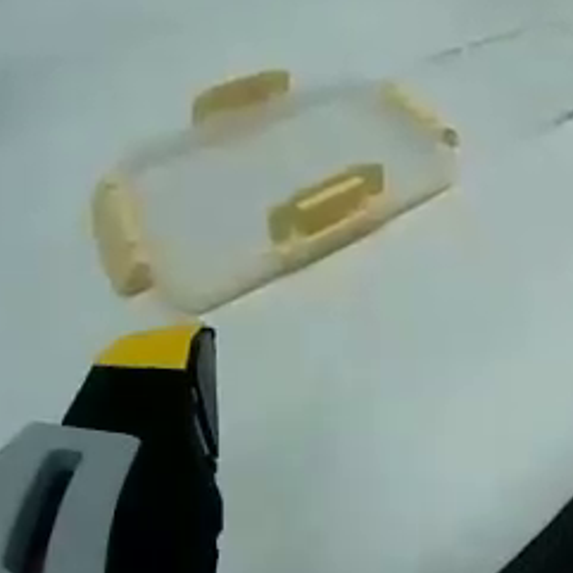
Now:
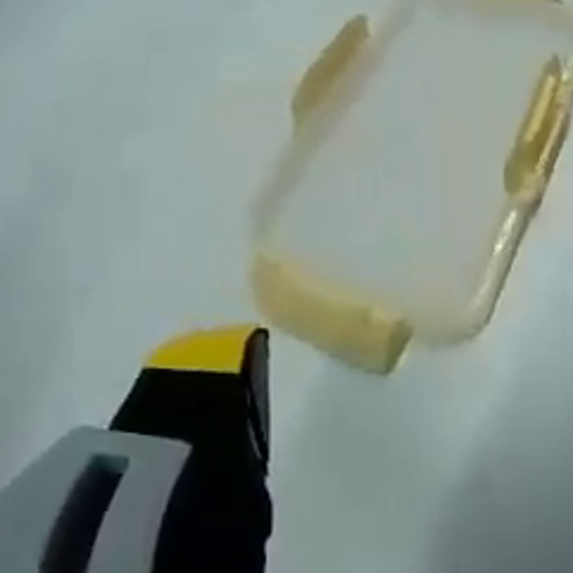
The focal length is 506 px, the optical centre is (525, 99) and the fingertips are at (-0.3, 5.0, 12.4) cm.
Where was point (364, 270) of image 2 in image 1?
[161, 227]
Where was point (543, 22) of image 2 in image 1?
[416, 148]
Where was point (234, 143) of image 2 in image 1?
[158, 110]
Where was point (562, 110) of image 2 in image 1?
[365, 213]
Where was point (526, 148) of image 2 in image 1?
[297, 213]
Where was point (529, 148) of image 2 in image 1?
[300, 215]
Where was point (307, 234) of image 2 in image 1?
[155, 188]
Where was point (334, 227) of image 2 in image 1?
[168, 194]
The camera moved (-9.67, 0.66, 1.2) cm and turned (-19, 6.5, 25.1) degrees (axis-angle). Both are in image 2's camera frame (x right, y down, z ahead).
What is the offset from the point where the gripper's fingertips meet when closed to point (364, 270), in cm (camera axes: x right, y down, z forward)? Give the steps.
Match in image 1: (161, 227)
Lens distortion: too large to triangulate
Depth ≈ 17.3 cm
Right of the camera ≈ -6.0 cm
Down from the camera ≈ 6.3 cm
Offset = (right, down, depth) - fingertips = (-6.0, 6.3, 17.3) - (-0.3, 5.0, 12.4) = (-5.7, 1.3, 4.9) cm
Would closing now pinch that exact spot? no
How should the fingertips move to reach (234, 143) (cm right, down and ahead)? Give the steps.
Match in image 1: (158, 110)
Lens distortion: too large to triangulate
Depth ≈ 21.6 cm
Right of the camera ≈ -14.2 cm
Down from the camera ≈ 2.2 cm
Offset = (right, down, depth) - fingertips = (-14.2, 2.2, 21.6) - (-0.3, 5.0, 12.4) = (-13.9, -2.8, 9.2) cm
Would closing now pinch that exact spot? no
